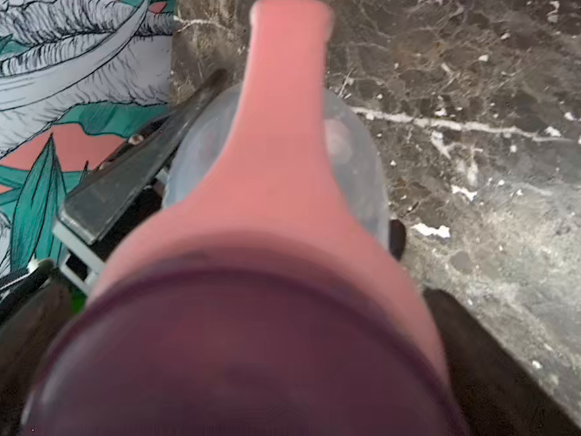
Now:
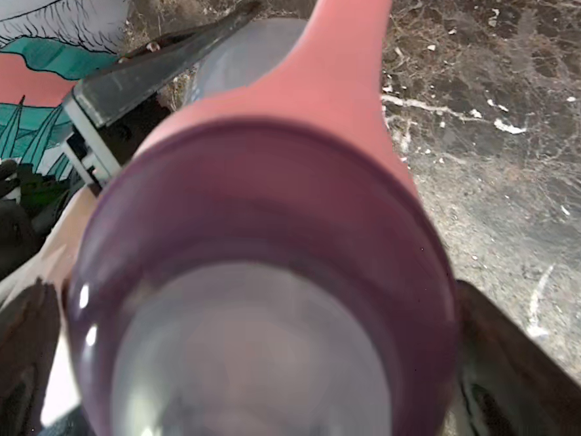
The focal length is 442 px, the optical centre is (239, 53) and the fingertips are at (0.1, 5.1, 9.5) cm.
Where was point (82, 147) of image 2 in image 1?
[82, 266]
